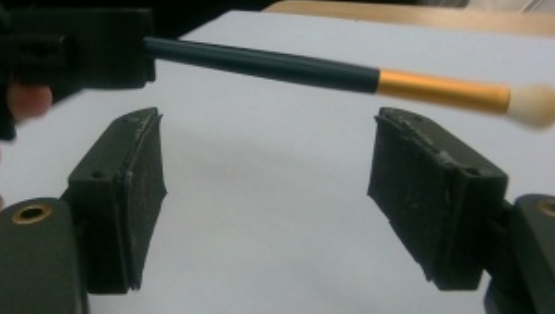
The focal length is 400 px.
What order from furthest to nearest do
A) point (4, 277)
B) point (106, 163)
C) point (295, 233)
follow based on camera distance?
1. point (295, 233)
2. point (106, 163)
3. point (4, 277)

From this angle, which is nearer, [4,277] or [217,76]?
[4,277]

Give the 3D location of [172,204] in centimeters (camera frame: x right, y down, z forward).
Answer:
(-6.9, 3.1, 26.0)

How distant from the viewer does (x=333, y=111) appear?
31.3 centimetres

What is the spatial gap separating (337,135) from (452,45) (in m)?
0.157

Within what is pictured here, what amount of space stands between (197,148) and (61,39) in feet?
0.649

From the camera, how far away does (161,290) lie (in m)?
0.209

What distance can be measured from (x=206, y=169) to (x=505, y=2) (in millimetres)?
2225

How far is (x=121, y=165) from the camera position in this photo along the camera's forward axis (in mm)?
73

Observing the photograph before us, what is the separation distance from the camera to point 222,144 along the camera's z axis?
0.303m

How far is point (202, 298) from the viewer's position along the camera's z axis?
0.660 ft

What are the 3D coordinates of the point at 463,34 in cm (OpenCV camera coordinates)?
(16.6, -11.1, 37.6)

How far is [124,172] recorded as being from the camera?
0.239 ft

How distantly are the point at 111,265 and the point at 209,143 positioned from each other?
23.7 cm

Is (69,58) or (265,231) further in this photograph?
(265,231)

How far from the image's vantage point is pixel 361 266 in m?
0.203

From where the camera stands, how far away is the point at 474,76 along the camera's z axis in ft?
1.048

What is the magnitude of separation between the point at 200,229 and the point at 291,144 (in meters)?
0.092

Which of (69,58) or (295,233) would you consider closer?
(69,58)

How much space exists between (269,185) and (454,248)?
7.14 inches

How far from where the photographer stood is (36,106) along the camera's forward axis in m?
0.146

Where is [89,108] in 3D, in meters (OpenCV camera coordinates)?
(-0.192, -0.050, 0.393)

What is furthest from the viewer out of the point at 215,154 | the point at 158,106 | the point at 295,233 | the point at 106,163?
the point at 158,106
